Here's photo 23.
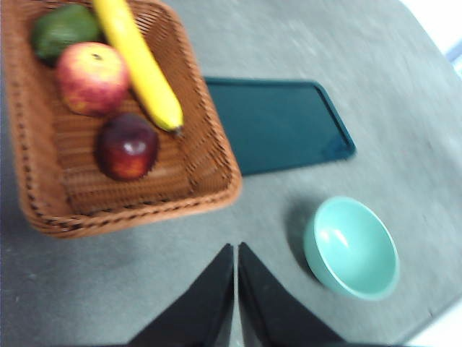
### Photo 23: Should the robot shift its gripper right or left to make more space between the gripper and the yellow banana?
Right.

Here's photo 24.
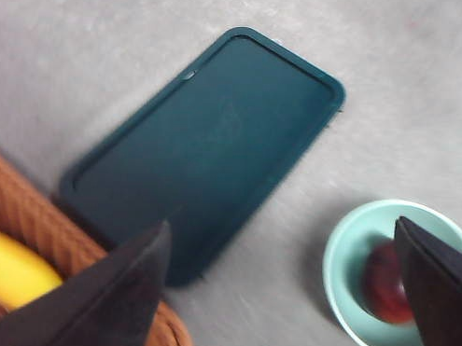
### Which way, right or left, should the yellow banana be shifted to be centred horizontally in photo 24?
Right.

